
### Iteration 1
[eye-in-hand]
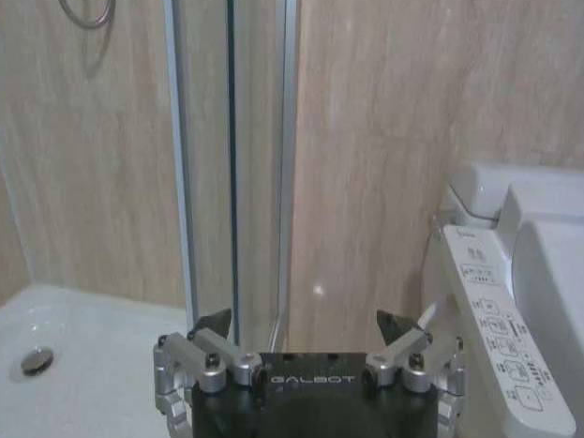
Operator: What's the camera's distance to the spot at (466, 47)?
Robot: 63.0cm.

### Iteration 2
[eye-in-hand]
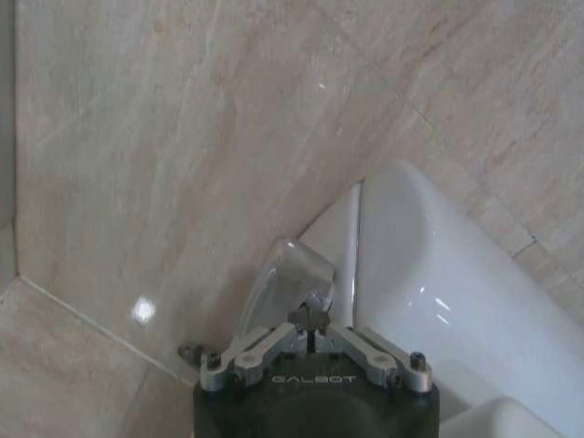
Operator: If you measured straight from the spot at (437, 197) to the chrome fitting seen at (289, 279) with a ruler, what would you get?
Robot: 13.3cm.
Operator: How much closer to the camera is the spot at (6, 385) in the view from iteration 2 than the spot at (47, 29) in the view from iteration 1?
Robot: 22.9cm.
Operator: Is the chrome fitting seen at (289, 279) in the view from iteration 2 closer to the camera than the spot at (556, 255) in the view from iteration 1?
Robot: Yep.

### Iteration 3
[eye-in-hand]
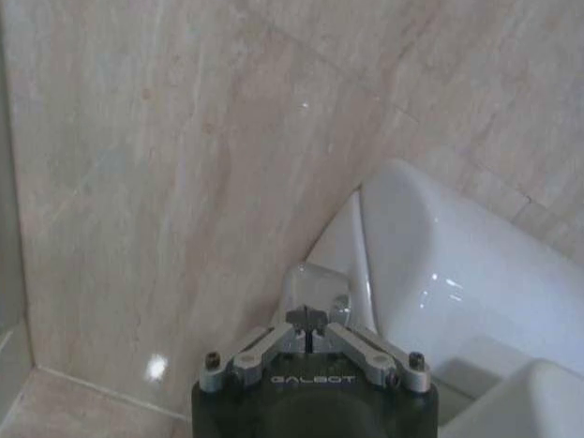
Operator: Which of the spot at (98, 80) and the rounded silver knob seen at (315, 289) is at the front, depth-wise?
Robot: The rounded silver knob seen at (315, 289).
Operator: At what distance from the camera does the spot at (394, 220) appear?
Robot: 25.2cm.
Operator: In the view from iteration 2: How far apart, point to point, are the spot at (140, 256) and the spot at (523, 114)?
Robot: 50.7cm.
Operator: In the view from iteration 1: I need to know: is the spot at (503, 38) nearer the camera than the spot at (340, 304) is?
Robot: Yep.
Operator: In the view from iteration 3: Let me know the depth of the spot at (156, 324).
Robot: 49.0cm.
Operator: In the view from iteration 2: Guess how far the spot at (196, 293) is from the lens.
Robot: 49.6cm.
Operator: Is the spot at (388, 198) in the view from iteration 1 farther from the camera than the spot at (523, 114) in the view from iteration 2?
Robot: Yep.
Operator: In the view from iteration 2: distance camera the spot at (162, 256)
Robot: 46.6cm.
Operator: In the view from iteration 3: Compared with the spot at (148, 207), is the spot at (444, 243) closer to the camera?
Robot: Yep.
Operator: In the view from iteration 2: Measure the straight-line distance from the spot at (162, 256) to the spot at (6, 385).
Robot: 35.7cm.
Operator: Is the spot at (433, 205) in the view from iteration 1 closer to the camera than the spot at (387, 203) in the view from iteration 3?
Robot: Nope.
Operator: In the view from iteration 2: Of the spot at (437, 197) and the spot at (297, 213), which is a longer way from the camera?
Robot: The spot at (297, 213).
